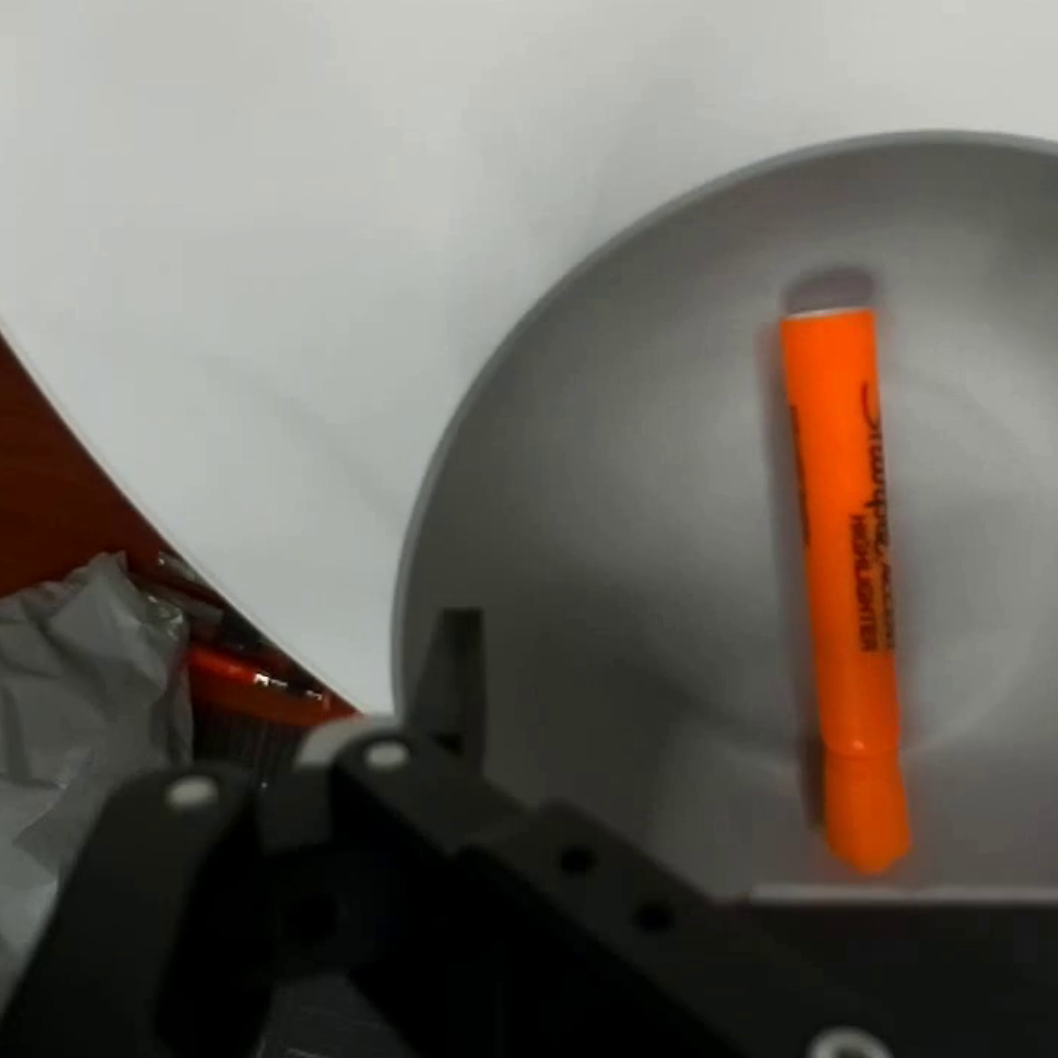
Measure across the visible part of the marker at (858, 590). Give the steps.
Actual size ≈ 1.5 cm
Edge pixels: (805, 594), (890, 589)
Size in pixels = √((890 - 805)² + (594 - 589)²) = 85 px
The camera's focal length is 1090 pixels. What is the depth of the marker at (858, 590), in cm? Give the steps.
Distance = focal length · actual size / size in pixels = 1090 · 1.5 / 85 = 19.2 cm
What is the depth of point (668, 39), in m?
0.218
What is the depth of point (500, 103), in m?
0.221
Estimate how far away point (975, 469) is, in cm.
23.2
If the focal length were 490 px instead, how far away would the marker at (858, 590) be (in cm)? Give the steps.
Distance = focal length · actual size / size in pixels = 490 · 1.5 / 85 = 8.6 cm
